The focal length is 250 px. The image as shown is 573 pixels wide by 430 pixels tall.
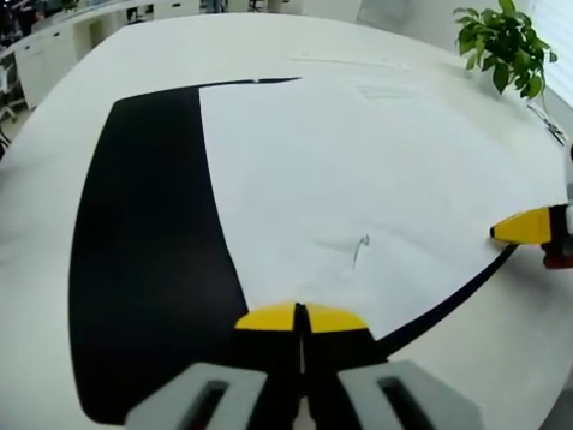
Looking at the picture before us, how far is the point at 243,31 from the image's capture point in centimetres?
48.7

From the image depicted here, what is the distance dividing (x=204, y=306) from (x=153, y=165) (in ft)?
0.402

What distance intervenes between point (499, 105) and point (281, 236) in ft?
2.500

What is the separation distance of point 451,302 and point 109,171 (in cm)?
27.4

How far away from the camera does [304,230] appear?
15.8 centimetres

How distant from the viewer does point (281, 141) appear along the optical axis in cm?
21.1

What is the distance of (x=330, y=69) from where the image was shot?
0.362m

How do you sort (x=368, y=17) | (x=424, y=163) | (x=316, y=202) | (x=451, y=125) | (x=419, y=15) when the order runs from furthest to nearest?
1. (x=368, y=17)
2. (x=419, y=15)
3. (x=451, y=125)
4. (x=424, y=163)
5. (x=316, y=202)

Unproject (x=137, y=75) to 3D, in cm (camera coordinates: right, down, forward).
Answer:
(-23.0, -20.2, 29.0)

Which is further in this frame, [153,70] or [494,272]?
[153,70]

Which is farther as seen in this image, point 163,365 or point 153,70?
point 153,70

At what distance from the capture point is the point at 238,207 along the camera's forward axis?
0.164 m

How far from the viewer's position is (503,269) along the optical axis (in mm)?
152

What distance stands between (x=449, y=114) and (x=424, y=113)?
6.3 centimetres

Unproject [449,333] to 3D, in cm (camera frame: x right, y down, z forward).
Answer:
(10.0, 7.8, 12.2)

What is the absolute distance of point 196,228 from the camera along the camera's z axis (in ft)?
0.500

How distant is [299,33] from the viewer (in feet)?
1.723

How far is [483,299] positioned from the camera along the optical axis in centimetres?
13.6

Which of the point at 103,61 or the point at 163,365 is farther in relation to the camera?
the point at 103,61

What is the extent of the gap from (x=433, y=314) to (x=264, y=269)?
0.108m

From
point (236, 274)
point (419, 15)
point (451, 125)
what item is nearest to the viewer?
point (236, 274)

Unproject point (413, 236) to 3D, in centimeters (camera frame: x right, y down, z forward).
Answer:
(8.7, 1.6, 15.9)
